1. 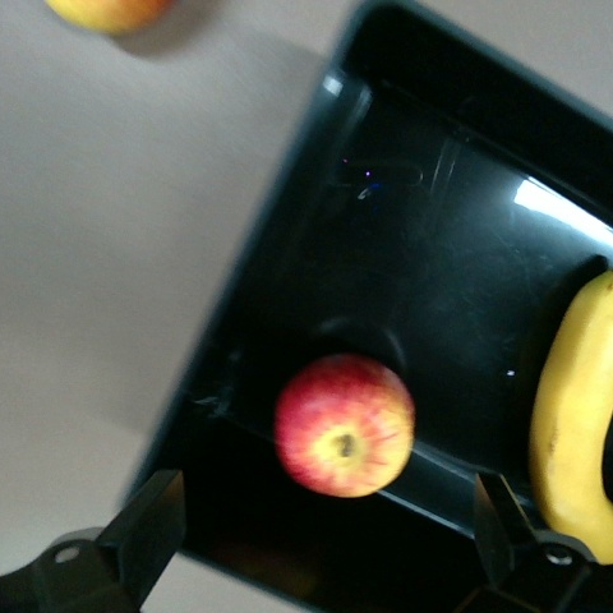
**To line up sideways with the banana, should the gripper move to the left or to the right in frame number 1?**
right

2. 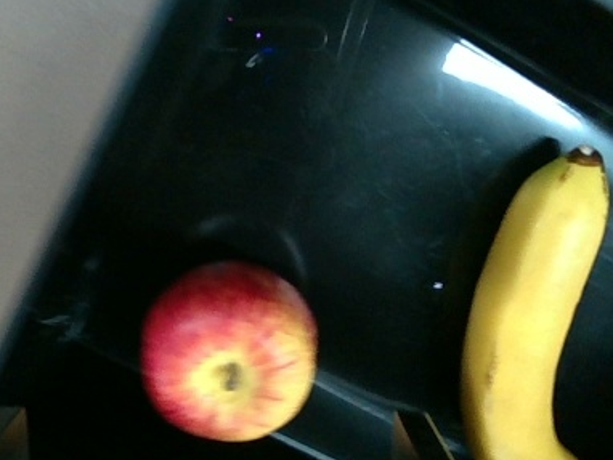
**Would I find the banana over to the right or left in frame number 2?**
right

